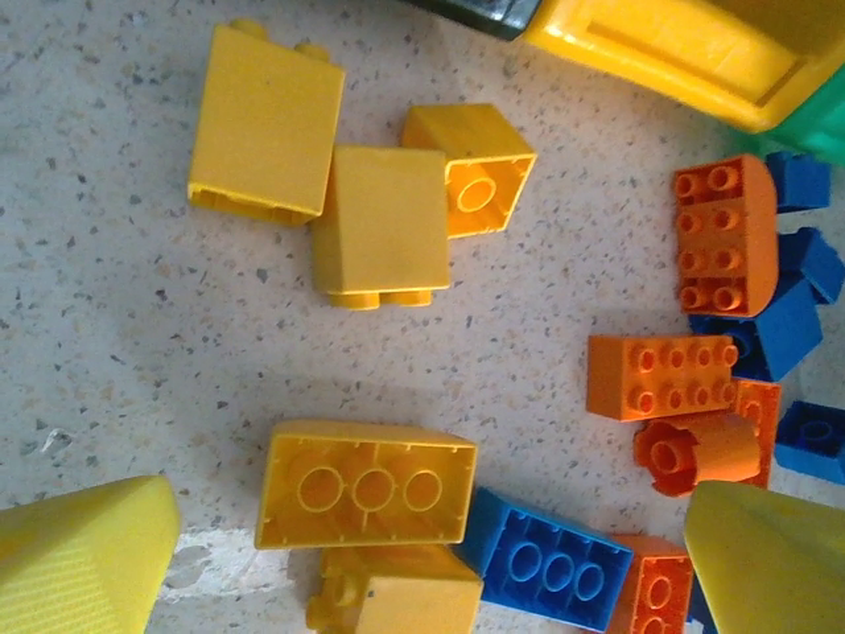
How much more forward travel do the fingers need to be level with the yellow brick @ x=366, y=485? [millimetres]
approximately 44 millimetres
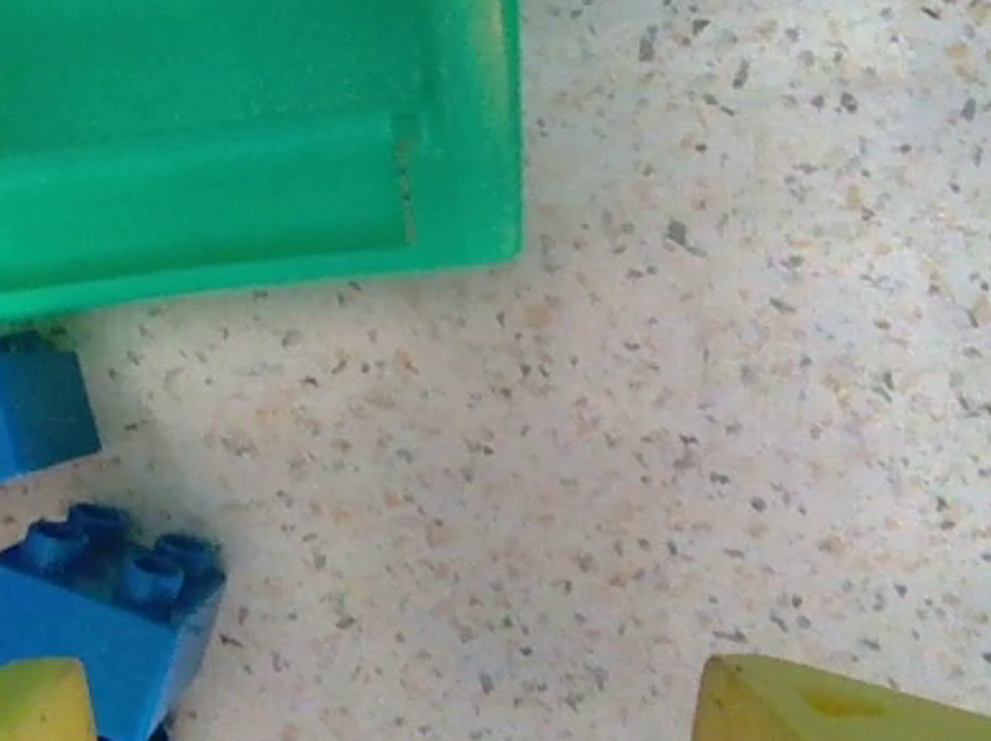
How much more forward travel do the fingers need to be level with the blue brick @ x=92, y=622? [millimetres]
approximately 44 millimetres
